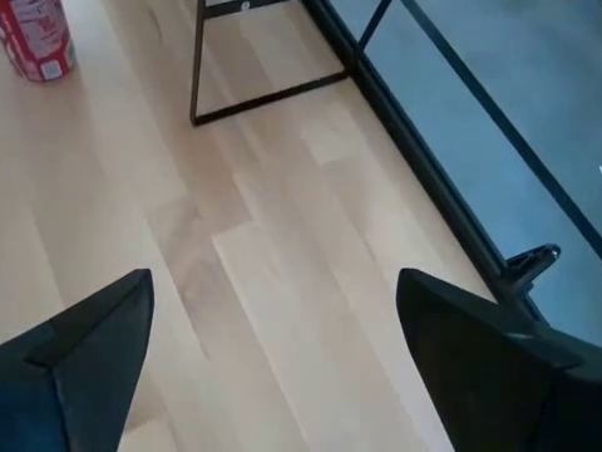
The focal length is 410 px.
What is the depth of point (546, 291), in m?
1.380
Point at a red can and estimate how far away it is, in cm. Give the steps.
Location: (29, 20)
Endpoints: (2, 44), (66, 26)
Apparent span = √((66 − 2)² + (44 − 26)²) = 66 px
Real span ≈ 5.9 cm
Depth = focal length × real span / apparent span = 410 × 5.9 / 66 = 36.7 cm
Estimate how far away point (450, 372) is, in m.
0.087
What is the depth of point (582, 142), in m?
1.670
